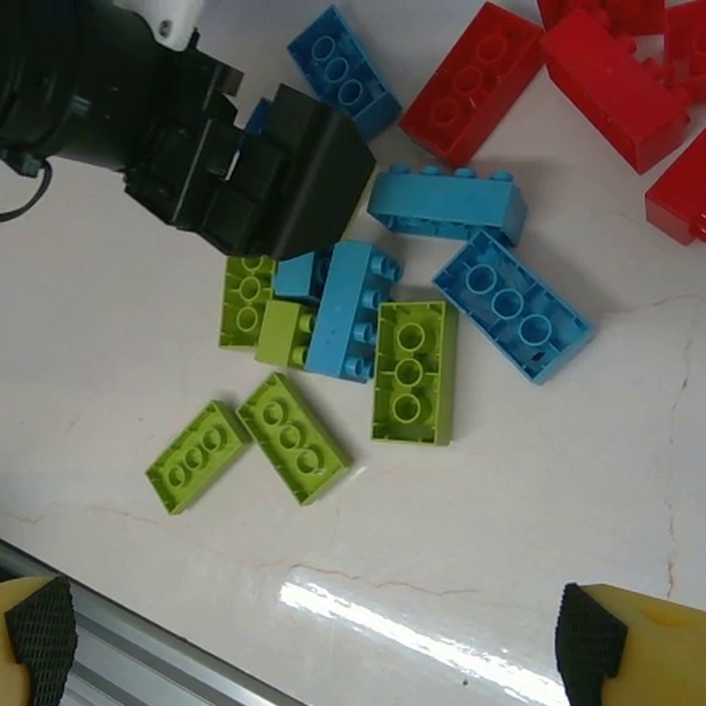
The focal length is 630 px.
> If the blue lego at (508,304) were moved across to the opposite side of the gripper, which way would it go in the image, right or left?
left
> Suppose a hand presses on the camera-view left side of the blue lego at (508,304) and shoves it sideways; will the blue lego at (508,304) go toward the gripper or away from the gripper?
away from the gripper
